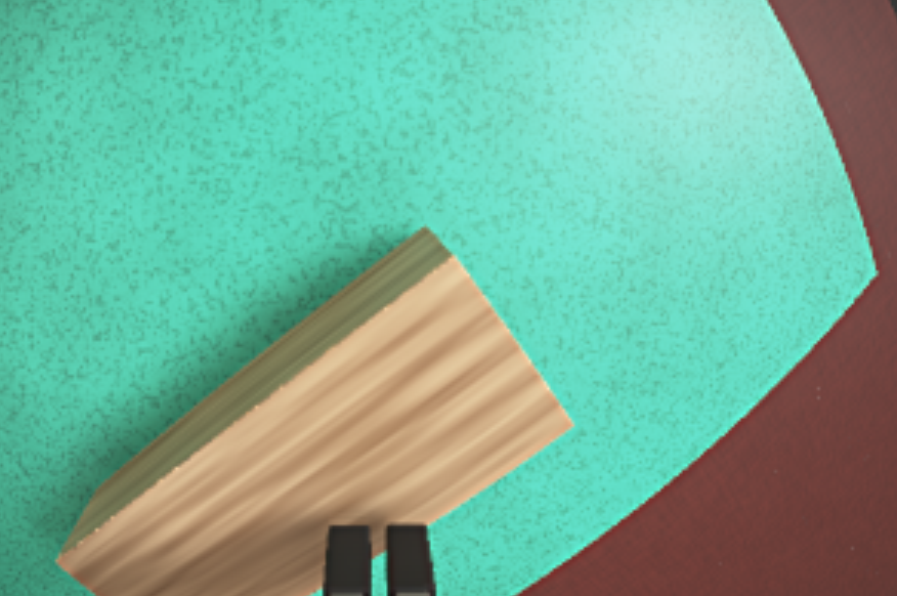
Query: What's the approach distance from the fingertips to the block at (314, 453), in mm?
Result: 8 millimeters
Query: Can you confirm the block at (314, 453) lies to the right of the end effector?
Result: no
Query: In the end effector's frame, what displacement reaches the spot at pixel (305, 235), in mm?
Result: left: 21 millimeters; up: 73 millimeters; forward: 51 millimeters
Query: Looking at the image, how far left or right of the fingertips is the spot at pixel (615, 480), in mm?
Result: right: 96 millimeters
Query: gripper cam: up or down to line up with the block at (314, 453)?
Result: up
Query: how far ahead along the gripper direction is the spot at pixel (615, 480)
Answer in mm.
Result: 59 millimeters
